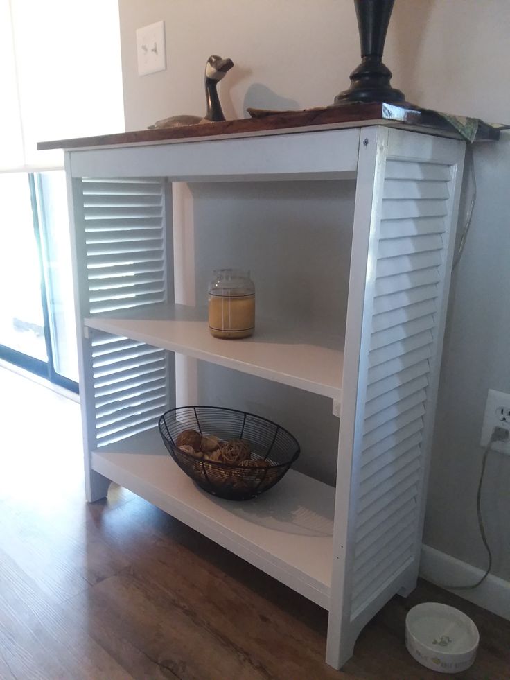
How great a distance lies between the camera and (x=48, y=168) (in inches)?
77.2

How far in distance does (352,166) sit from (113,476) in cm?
98

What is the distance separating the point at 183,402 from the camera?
1667 millimetres

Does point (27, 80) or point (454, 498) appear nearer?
point (454, 498)

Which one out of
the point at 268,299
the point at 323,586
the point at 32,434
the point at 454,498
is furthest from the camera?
the point at 32,434

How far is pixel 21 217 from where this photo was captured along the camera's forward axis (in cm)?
238

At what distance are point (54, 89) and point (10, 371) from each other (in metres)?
1.26

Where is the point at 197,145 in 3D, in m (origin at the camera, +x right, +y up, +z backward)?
(-0.10, 0.34, -0.95)

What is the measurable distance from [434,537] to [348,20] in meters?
1.08

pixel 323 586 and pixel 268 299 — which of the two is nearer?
pixel 323 586

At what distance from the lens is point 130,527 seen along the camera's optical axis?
1339 mm

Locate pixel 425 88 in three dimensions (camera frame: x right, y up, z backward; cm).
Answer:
(31, 46, -99)

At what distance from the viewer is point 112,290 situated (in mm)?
1398

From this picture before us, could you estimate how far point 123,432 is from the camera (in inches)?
59.5

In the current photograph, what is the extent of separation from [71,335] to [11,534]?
1.08 m

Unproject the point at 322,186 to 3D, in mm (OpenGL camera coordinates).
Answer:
(147, 334, -1175)

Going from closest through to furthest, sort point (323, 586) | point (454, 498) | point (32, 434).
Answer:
point (323, 586)
point (454, 498)
point (32, 434)

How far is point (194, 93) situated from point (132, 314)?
0.59 meters

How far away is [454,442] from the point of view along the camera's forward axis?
1.10m

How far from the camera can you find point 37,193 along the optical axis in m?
2.17

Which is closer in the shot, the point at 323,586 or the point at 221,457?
the point at 323,586

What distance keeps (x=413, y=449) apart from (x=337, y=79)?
754mm

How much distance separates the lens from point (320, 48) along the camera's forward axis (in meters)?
1.12
